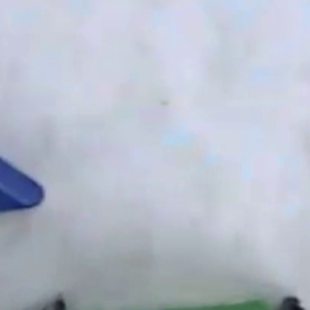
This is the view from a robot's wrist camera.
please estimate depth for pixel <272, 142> 10.9 cm
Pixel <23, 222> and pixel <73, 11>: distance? 3.4 cm
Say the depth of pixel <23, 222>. 11.1 cm
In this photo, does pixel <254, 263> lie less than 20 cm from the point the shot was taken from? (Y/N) Y
